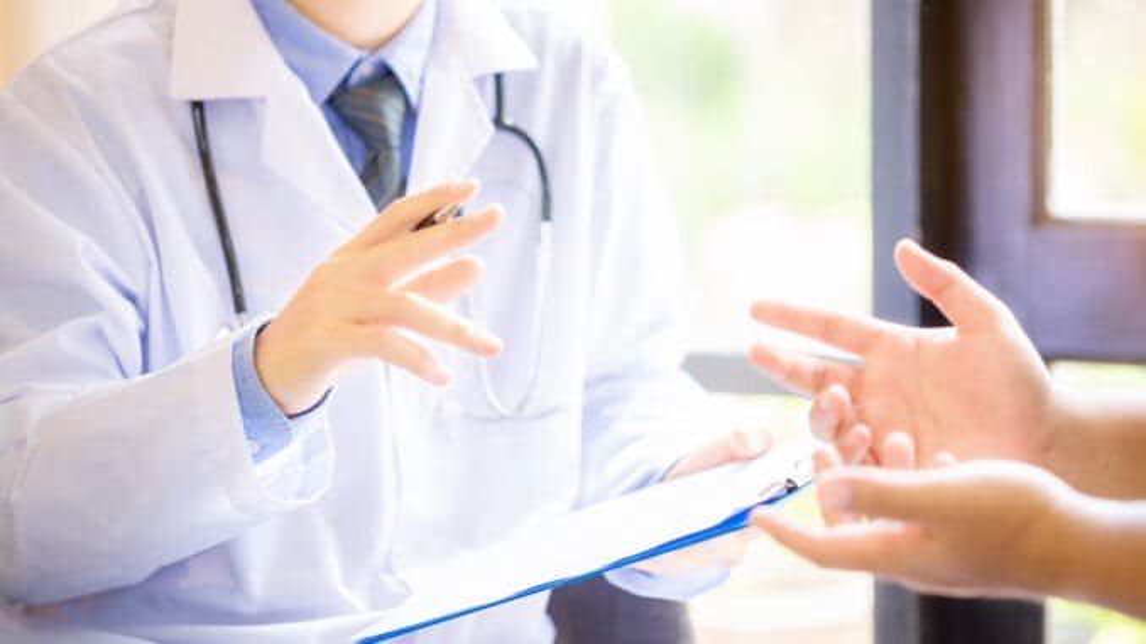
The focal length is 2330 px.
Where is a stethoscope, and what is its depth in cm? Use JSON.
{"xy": [543, 247], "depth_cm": 178.6}
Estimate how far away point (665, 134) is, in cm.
244.4
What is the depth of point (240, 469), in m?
1.53
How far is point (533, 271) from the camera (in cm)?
179.3
